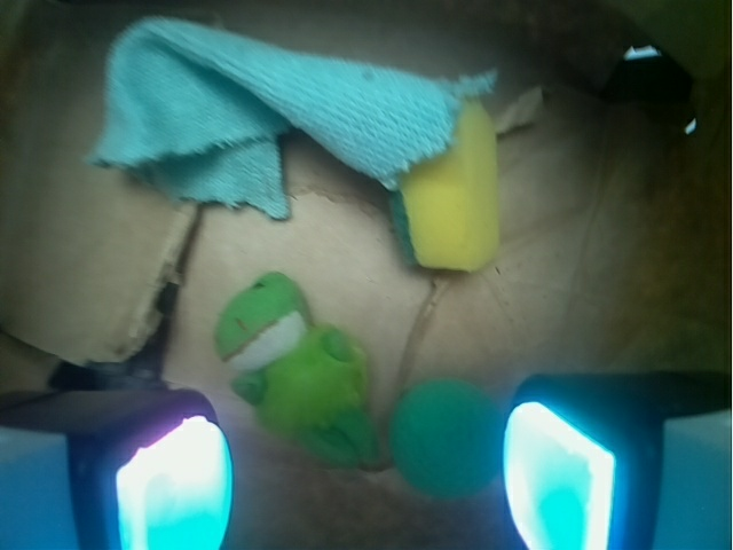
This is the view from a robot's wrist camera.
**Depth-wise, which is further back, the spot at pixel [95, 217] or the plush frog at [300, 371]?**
spot at pixel [95, 217]

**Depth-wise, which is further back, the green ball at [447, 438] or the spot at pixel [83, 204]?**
spot at pixel [83, 204]

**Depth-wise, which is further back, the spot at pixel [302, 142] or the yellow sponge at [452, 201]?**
spot at pixel [302, 142]

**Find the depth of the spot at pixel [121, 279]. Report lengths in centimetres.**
16.9

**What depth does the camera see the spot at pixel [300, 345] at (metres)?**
0.142

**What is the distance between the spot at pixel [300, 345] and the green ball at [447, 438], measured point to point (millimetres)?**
63

